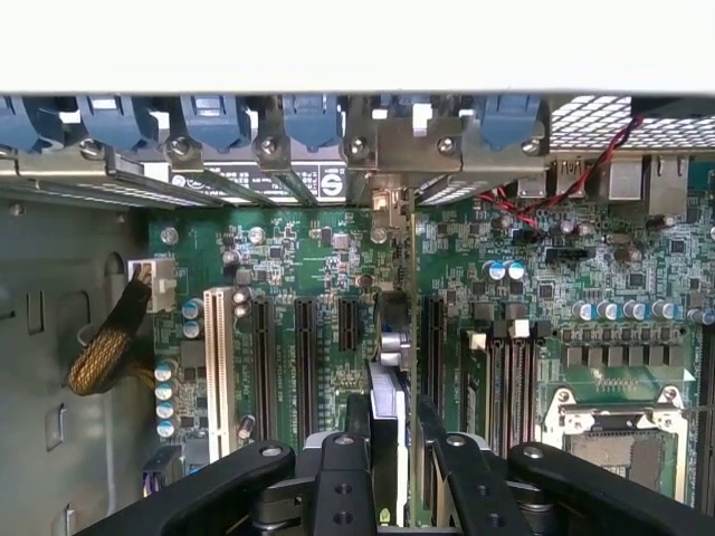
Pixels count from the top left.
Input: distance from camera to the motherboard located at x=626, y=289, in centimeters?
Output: 21.6 cm
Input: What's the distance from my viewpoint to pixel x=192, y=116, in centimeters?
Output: 8.6 cm
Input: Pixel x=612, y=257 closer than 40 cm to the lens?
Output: Yes
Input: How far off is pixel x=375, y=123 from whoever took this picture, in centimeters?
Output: 10.0 cm
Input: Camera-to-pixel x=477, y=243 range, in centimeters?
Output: 21.3 cm
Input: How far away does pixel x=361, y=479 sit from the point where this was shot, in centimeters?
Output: 8.7 cm
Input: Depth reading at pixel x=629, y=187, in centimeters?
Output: 18.5 cm
